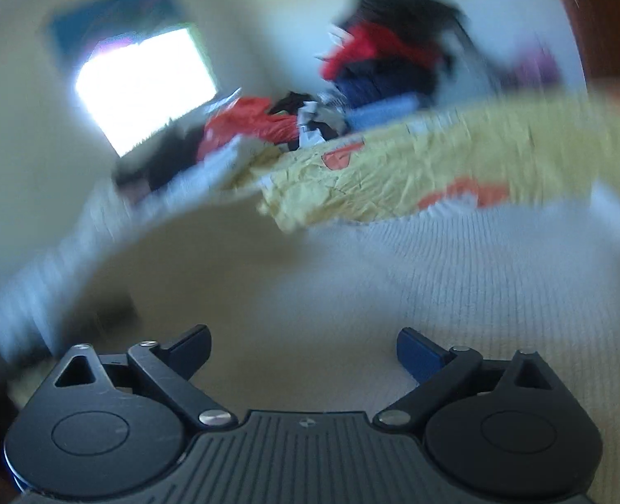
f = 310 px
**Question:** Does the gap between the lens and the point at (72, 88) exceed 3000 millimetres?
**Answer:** no

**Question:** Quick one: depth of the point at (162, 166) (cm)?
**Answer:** 101.7

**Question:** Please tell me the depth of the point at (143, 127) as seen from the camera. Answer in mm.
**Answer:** 1942

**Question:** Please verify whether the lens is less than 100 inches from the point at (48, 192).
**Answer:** yes

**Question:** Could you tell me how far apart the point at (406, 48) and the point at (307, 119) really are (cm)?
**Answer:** 103.8

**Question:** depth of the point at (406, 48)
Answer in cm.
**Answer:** 132.1

